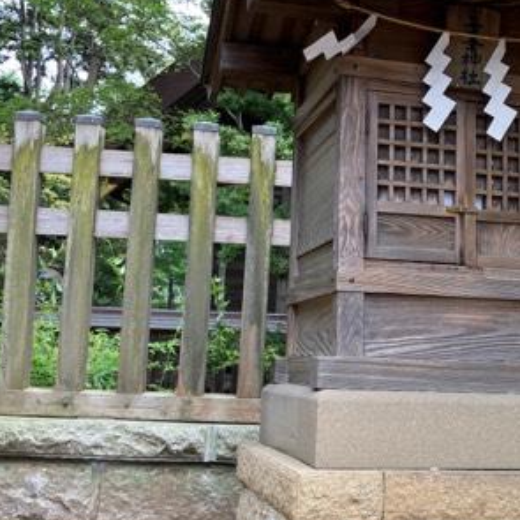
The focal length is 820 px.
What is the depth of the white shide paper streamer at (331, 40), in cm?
346.5
